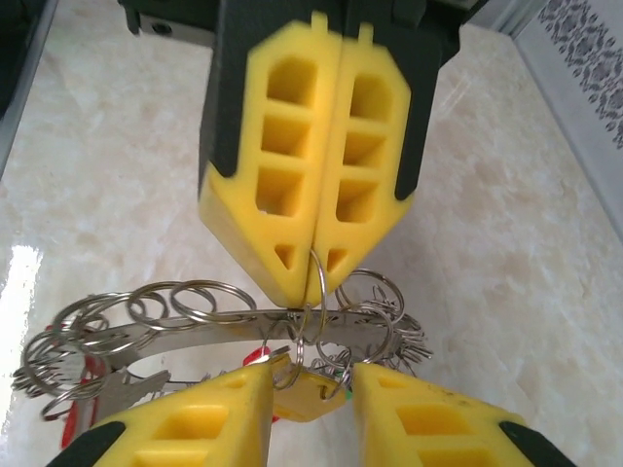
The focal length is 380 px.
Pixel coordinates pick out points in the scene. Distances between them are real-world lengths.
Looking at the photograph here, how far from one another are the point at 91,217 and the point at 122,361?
0.720 ft

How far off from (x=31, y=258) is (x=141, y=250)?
73 mm

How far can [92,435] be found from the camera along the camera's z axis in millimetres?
60

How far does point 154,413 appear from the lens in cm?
6.7

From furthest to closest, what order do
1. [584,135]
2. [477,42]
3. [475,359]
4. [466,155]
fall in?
[477,42], [584,135], [466,155], [475,359]

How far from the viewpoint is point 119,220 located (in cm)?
30.6

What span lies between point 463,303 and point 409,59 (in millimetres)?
337

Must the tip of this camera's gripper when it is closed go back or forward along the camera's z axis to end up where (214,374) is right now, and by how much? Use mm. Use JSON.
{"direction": "forward", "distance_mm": 183}

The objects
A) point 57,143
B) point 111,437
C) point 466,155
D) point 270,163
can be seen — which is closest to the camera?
point 111,437

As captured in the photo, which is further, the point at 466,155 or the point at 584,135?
the point at 584,135

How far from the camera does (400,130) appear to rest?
9.1 centimetres

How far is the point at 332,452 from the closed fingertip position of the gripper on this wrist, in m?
0.221

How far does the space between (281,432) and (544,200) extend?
0.447 metres

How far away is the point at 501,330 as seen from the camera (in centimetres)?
38.0

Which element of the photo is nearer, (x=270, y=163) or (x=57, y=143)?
(x=270, y=163)

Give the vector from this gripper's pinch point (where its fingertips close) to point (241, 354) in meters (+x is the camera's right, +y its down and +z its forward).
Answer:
(-0.053, 0.053, 0.195)

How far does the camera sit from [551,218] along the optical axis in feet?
1.619

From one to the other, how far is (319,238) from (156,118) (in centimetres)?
33.4

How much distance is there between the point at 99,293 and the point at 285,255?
0.240 metres

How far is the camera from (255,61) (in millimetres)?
77

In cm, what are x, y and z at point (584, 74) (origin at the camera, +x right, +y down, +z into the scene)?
(44.9, -26.9, 62.3)

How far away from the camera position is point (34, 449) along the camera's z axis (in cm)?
22.4

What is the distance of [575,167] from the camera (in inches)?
22.49

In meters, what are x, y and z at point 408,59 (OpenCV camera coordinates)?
(0.022, -0.041, 0.088)

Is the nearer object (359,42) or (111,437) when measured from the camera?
(111,437)

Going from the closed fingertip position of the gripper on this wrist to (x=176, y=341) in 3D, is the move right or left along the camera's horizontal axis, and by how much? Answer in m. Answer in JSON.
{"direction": "left", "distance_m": 0.042}

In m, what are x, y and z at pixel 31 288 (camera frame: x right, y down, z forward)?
(-0.195, 0.035, 0.263)
